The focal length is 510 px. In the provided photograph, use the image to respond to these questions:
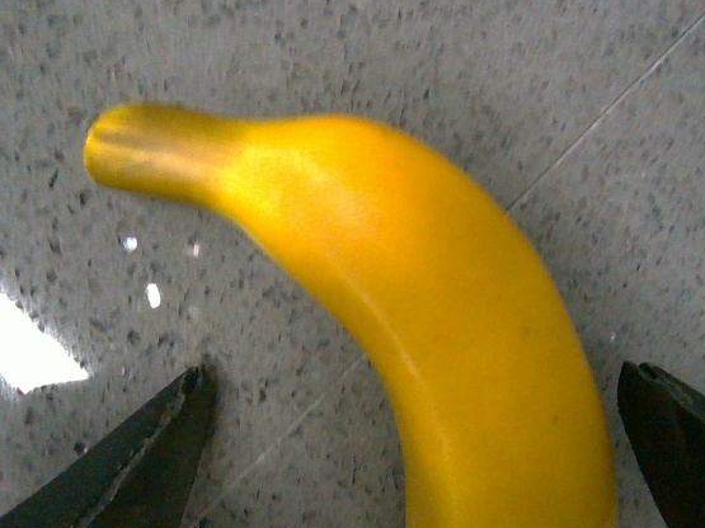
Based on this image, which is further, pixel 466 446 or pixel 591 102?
pixel 591 102

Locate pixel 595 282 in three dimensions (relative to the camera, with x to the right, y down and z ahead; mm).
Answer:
(64, 5, 132)

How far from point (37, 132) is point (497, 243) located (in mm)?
91

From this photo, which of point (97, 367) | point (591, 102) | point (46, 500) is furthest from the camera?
point (591, 102)

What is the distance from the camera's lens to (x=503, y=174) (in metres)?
0.126

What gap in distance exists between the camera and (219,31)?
0.110 m

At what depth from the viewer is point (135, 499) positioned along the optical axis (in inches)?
2.90

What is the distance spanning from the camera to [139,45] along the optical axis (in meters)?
0.106

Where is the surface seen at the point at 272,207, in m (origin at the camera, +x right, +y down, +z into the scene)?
(-0.014, -0.010, 0.088)

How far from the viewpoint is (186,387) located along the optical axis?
9.5 centimetres

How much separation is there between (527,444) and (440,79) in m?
0.086

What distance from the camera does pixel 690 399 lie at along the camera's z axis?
8.5 cm

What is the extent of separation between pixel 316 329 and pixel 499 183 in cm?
5.8

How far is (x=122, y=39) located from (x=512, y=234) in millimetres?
88

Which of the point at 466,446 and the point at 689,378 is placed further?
the point at 689,378

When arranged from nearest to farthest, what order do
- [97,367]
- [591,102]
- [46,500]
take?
1. [46,500]
2. [97,367]
3. [591,102]

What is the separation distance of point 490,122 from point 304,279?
0.067 meters

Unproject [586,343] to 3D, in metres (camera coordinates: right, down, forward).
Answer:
(0.061, 0.021, 0.131)

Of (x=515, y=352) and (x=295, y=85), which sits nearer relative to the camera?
(x=515, y=352)

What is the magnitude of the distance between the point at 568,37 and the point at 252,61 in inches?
3.33

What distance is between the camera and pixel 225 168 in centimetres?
9.1

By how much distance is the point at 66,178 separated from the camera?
0.331ft

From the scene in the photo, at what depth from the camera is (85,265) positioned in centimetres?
10.1
